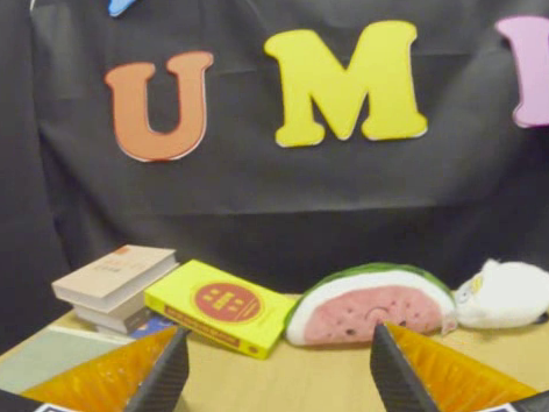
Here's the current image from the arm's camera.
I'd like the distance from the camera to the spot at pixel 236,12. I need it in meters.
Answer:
approx. 0.825 m
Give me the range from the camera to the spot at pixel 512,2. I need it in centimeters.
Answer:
approx. 62.3 cm
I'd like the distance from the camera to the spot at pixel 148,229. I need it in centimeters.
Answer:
approx. 101.6 cm
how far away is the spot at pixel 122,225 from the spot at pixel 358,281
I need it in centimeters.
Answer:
approx. 73.7 cm
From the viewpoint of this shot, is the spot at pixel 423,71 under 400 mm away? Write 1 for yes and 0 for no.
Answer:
0
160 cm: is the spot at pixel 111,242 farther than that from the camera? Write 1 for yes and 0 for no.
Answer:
0
